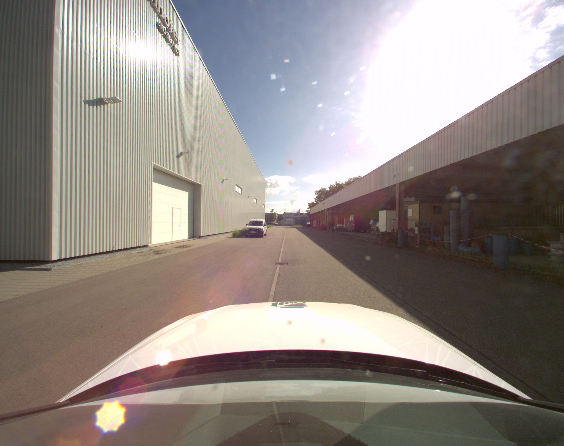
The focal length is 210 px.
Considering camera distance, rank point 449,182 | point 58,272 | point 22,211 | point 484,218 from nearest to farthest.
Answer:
point 58,272 → point 22,211 → point 484,218 → point 449,182

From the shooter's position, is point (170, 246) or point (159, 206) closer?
point (170, 246)

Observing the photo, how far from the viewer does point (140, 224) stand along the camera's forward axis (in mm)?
10308

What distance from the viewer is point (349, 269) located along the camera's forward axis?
6594 millimetres

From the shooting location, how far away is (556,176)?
13.6 meters

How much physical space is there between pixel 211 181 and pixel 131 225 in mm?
10669

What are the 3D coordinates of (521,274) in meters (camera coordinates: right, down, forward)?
(6.25, 1.39, 5.59)

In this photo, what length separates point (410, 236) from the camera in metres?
13.3

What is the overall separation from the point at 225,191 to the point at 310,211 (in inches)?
1715

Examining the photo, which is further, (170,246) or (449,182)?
(449,182)

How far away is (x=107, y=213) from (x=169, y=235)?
575 centimetres

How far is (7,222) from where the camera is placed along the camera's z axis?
6505 mm

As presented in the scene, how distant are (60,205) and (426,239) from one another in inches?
637

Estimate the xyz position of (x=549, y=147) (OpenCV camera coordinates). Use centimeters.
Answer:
(1306, -364, 1045)

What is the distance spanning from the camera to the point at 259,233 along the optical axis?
2008 cm

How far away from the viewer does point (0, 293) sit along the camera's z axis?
13.2ft

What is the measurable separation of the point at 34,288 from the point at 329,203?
3446cm

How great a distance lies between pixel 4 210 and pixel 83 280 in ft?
14.6

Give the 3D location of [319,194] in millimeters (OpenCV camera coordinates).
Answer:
(11629, -9418, 73345)

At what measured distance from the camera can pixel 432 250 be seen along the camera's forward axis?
985 cm

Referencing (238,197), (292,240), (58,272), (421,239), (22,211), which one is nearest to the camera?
(58,272)

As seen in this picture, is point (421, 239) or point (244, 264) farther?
point (421, 239)

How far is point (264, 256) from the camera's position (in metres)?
9.57
